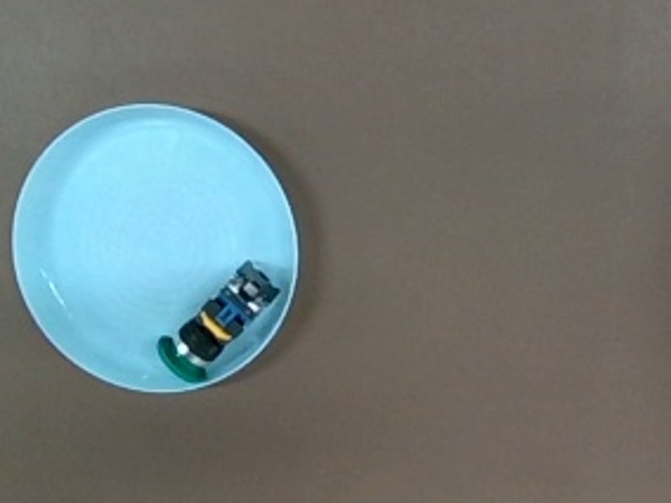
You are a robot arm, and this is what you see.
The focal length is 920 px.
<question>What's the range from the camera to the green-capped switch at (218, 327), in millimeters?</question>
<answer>roughly 571 mm</answer>
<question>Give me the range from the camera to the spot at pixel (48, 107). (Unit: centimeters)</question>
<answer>roughly 61.0 cm</answer>
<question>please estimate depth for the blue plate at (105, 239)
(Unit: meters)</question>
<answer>roughly 0.615 m</answer>
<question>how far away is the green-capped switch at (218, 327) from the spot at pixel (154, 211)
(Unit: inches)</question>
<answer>roughly 3.6 in</answer>
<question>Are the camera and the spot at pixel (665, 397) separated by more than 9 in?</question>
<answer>yes</answer>
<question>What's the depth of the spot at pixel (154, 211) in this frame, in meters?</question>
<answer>roughly 0.606 m</answer>
